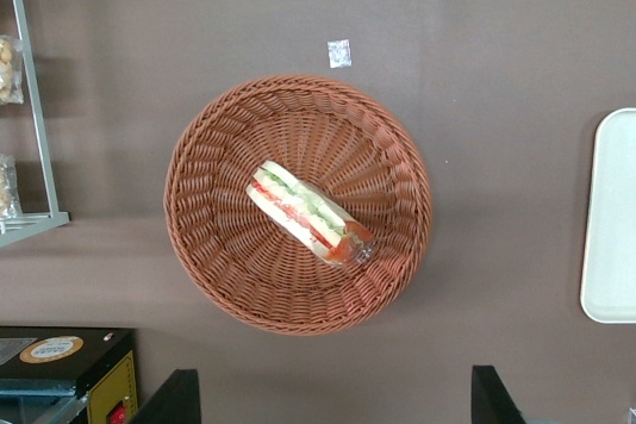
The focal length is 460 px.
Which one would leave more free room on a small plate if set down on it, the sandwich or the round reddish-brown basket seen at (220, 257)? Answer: The sandwich
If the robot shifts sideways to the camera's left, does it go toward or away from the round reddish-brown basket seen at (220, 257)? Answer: Toward
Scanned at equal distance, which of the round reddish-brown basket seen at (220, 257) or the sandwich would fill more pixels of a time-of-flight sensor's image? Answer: The round reddish-brown basket
